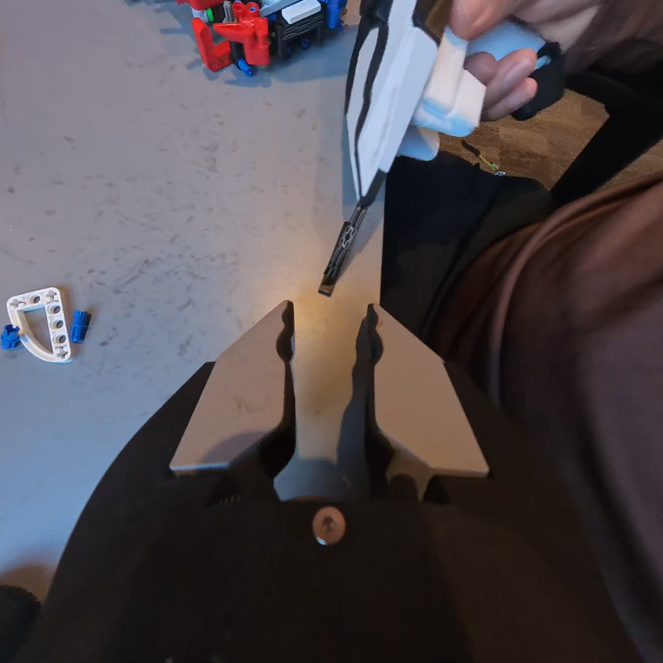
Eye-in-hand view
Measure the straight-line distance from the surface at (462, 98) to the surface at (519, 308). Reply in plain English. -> Taking depth into account, the surface at (462, 98) and the surface at (519, 308) are 0.118m apart.
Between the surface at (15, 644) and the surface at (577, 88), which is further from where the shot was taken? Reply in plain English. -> Between the surface at (577, 88) and the surface at (15, 644), the more distant from the lens is the surface at (577, 88).
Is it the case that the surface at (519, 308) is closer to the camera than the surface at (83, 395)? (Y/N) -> N
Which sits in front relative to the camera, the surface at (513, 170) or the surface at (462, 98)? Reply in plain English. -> From the camera's viewpoint, the closer of the surface at (513, 170) and the surface at (462, 98) is the surface at (462, 98).
